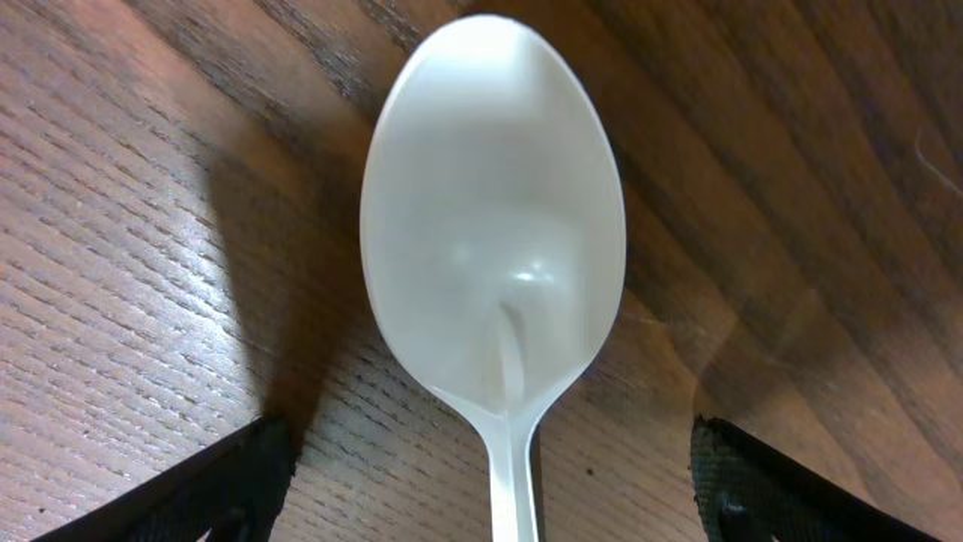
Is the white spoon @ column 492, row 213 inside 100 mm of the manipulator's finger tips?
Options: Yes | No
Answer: Yes
